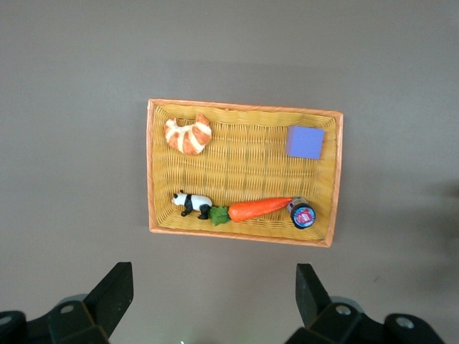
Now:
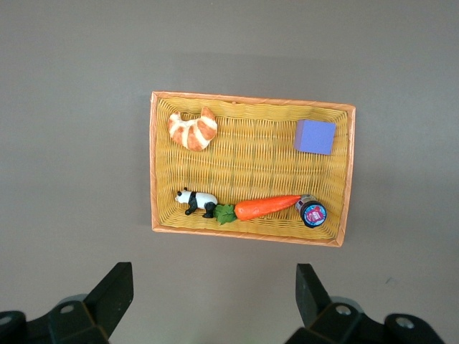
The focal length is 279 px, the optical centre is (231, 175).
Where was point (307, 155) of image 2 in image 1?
[298, 159]
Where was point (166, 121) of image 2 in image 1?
[162, 126]
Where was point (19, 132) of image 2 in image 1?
[21, 137]
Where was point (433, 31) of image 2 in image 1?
[418, 41]
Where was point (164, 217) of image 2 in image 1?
[161, 218]
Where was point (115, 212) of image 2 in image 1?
[114, 213]
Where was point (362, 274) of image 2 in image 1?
[351, 272]
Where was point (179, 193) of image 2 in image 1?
[175, 196]
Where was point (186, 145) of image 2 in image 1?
[181, 150]
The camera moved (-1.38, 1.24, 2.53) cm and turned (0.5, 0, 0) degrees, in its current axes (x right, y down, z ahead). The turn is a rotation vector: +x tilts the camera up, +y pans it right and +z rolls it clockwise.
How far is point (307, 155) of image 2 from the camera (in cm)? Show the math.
Match in image 1: (298, 159)
Lens distortion: small
Corrected for the turn = (298, 159) rotated by (-0.5, 0, 0) degrees = (298, 161)
Disparity in x = 298 - 307 = -9 px, too small to triangulate
Depth ≈ 59.6 cm
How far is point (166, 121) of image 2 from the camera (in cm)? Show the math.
Match in image 1: (162, 126)
Lens distortion: small
Corrected for the turn = (162, 126) rotated by (-0.5, 0, 0) degrees = (162, 129)
Disparity in y = 129 - 121 = 8 px, too small to triangulate
Depth ≈ 57.7 cm
